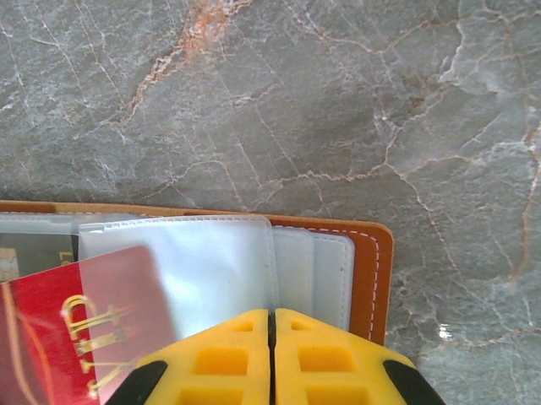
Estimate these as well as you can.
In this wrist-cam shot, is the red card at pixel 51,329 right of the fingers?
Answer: Nope
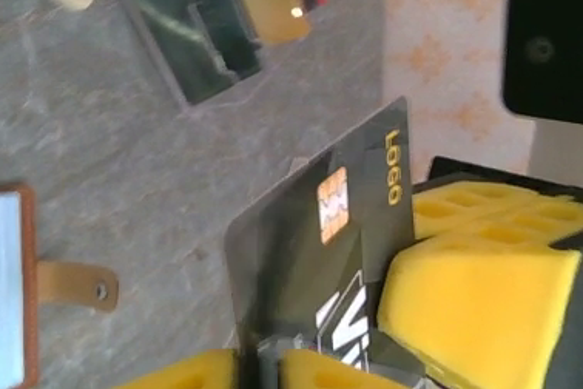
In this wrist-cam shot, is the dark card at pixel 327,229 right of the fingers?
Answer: Yep
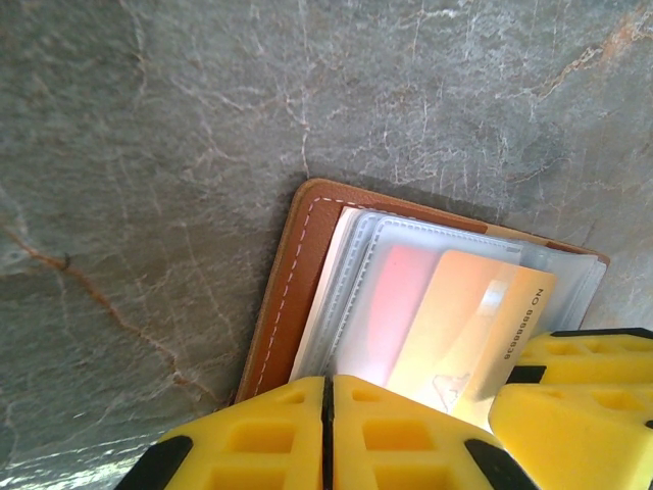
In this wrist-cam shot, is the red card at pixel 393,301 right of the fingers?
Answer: Yep
